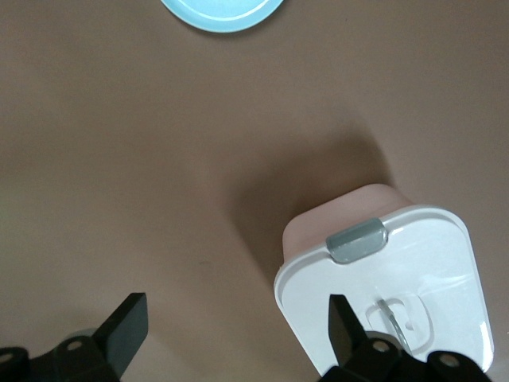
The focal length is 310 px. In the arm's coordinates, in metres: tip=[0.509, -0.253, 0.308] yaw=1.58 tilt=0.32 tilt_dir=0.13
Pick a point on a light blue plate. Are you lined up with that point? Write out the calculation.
Light blue plate: at (223, 16)
Spot straight below the gripper: (240, 152)
Offset right in the image ≈ -0.012 m
Offset up in the image ≈ 0.174 m
Image right, in the arm's axes = (cos(yaw), sin(yaw)) = (cos(1.58), sin(1.58)) = (-0.009, 1.000)
Image up, in the arm's axes = (-sin(yaw), cos(yaw)) = (-1.000, -0.009)
Move = offset right × image right + offset up × image up = -0.012 × (-0.009, 1.000) + 0.174 × (-1.000, -0.009) = (-0.174, -0.014) m
New position = tip + move = (0.509, -0.253) + (-0.174, -0.014) = (0.335, -0.267) m
Length of the move = √((-0.174)² + (-0.014)²) = 0.175 m
Lined up (within 0.02 m)? 0.175 ≥ 0.02, so no
